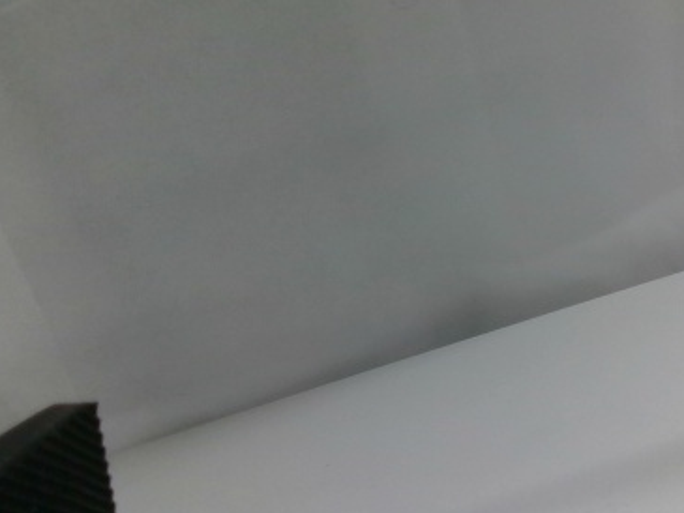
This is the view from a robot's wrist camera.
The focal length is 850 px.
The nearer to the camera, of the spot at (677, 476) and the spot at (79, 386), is the spot at (677, 476).
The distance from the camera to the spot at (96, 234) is 60.0cm.
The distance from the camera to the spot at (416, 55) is 56.3cm.
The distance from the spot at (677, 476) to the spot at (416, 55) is 31.0cm.
